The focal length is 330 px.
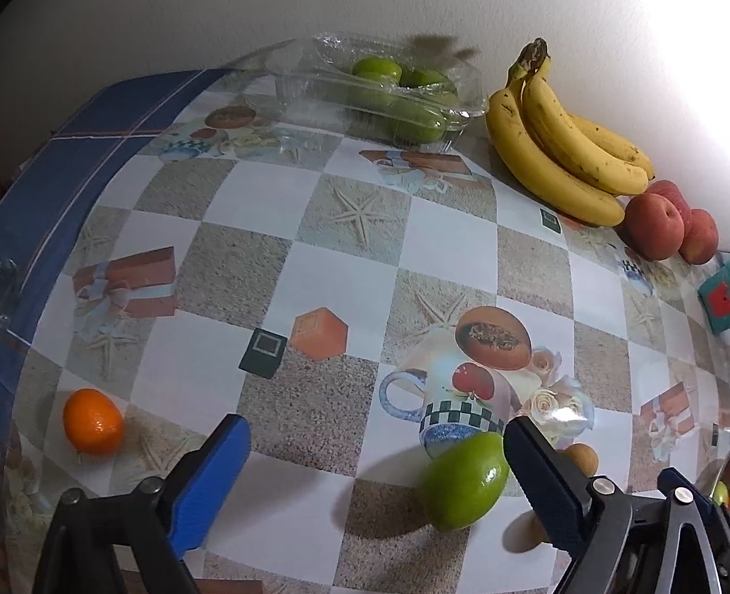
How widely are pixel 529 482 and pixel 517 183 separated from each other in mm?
255

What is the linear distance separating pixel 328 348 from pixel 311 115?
0.223 meters

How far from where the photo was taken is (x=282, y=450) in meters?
0.144

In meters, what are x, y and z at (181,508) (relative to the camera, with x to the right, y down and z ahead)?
(-0.046, 0.050, 0.058)

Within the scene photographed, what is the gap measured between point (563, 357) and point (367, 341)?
133 mm

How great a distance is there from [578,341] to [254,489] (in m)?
0.224

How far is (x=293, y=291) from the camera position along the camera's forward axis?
18.3cm

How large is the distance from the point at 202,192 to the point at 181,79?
10.48 inches

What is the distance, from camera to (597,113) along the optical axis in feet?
0.870

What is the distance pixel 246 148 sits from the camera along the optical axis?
234mm

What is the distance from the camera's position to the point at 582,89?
0.824 feet

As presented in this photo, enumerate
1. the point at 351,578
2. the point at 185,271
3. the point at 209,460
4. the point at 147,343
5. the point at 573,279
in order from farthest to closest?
the point at 573,279 > the point at 185,271 > the point at 147,343 > the point at 351,578 > the point at 209,460

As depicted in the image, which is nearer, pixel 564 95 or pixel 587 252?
pixel 587 252

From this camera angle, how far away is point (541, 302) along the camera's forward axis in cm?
20.1

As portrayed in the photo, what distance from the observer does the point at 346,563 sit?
0.393 ft

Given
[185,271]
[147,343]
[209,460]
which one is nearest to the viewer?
[209,460]

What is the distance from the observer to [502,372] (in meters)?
0.176

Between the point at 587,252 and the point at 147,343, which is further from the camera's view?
the point at 587,252

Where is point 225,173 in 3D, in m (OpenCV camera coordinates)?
(-0.104, -0.094, 0.216)

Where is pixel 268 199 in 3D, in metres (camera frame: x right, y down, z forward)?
(-0.066, -0.067, 0.208)

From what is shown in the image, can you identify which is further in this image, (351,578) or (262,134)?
(262,134)

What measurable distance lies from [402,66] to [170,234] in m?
0.276

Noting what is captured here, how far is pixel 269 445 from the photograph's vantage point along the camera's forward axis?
14.4 centimetres
